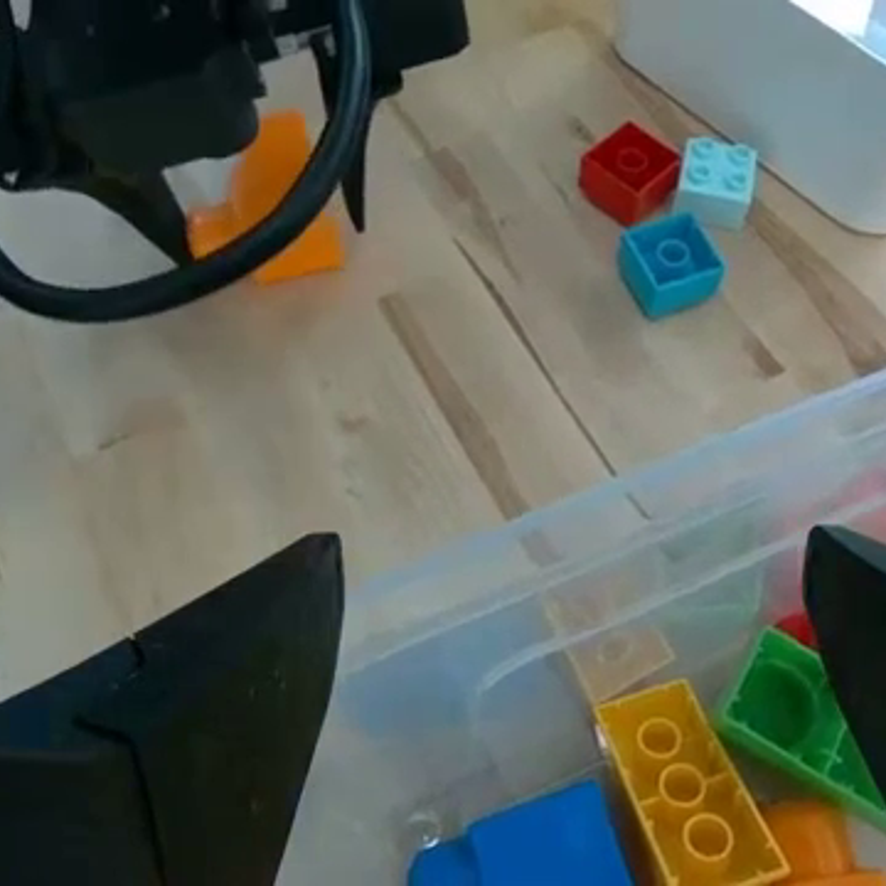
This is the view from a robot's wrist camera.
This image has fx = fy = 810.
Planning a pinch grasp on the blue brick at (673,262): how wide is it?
4 centimeters
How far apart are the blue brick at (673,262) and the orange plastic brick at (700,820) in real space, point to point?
21 centimeters
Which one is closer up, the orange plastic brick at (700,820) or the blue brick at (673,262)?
The orange plastic brick
